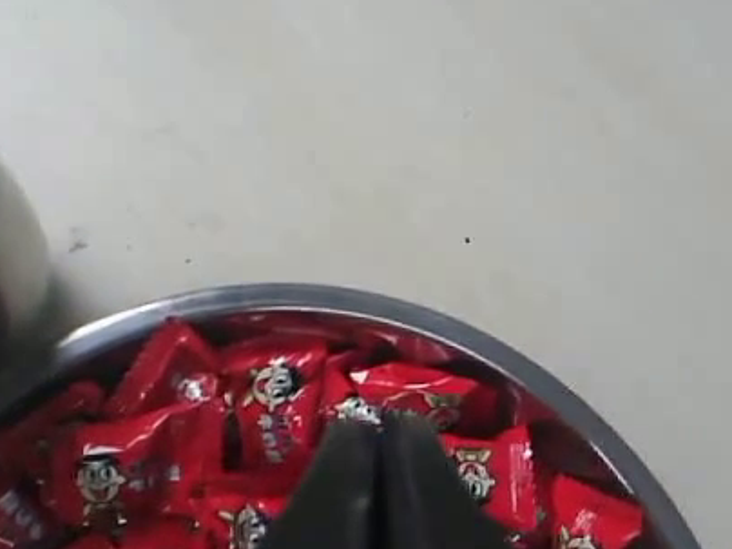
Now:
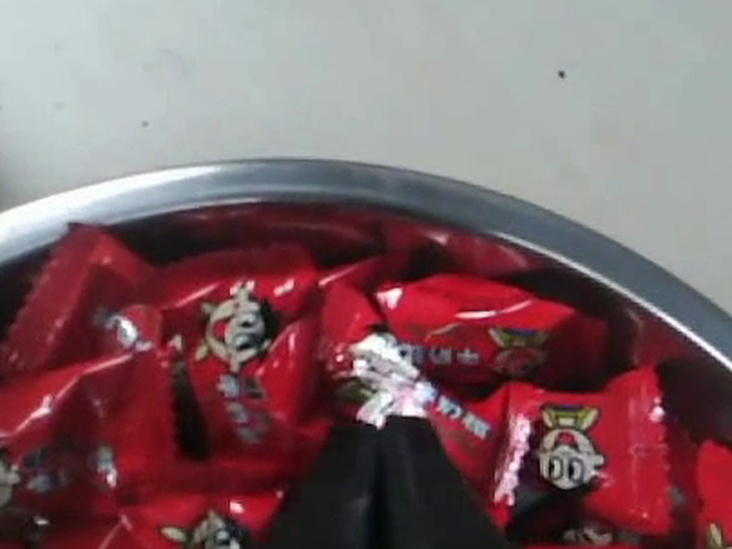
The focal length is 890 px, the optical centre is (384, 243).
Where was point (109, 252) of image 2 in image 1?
[188, 337]
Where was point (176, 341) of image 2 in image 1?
[227, 396]
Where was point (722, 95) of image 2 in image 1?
[569, 258]
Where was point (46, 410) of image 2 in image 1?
[145, 435]
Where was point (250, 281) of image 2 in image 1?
[281, 356]
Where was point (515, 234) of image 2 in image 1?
[441, 335]
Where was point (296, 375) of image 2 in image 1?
[307, 417]
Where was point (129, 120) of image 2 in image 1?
[175, 257]
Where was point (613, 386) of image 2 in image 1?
[500, 436]
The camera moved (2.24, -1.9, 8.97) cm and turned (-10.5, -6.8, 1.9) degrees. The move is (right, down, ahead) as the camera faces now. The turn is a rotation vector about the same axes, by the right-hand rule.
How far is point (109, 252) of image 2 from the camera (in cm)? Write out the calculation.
In image 1: (188, 337)
Lens distortion: small
Without the rotation = (188, 337) rotated by (10.5, 6.8, -1.9) degrees = (298, 178)
Shift in x = 298 - 109 = 189 px
Pixels from centre = 298 - 384 = -86 px
Depth = (focal length * move right - pixels from centre * move ahead) / shift = (890 * 2.24 - (-86) * 8.97) / 189 = (1993.6 - (-771.42)) / 189 = 2765.02 / 189 = 14.6 cm
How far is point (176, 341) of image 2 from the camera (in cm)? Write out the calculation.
In image 1: (227, 396)
Lens distortion: small
Without the rotation = (227, 396) rotated by (10.5, 6.8, -1.9) degrees = (338, 234)
Shift in x = 338 - 176 = 162 px
Pixels from centre = 338 - 384 = -46 px
Depth = (focal length * move right - pixels from centre * move ahead) / shift = (890 * 2.24 - (-46) * 8.97) / 162 = (1993.6 - (-412.62)) / 162 = 2406.22 / 162 = 14.9 cm
